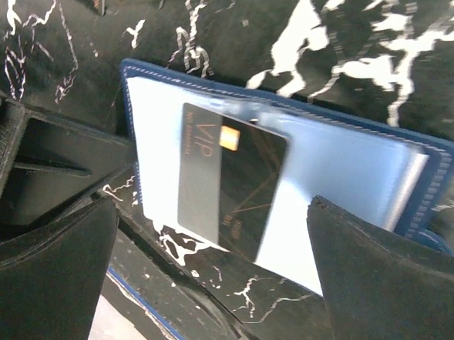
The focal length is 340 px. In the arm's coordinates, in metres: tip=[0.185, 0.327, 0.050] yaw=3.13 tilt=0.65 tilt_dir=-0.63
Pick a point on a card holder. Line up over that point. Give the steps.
Card holder: pixel (374, 166)
Going straight down, the gripper lands at: (235, 177)
Error right in the picture ≈ 0.060 m
Error up in the picture ≈ 0.024 m
Picture right, in the arm's axes = (cos(yaw), sin(yaw)) = (cos(3.13), sin(3.13)) = (-1.000, 0.012)
Picture up, in the arm's axes = (-sin(yaw), cos(yaw)) = (-0.012, -1.000)
Move = error right · picture right + error up · picture up = 0.060 · (-1.000, 0.012) + 0.024 · (-0.012, -1.000) = (-0.060, -0.023) m
Target = tip + move = (0.185, 0.327) + (-0.060, -0.023) = (0.125, 0.304) m
Distance to move = √((-0.060)² + (-0.023)²) = 0.064 m
Lined up already (within 0.02 m)? 0.064 ≥ 0.02, so no
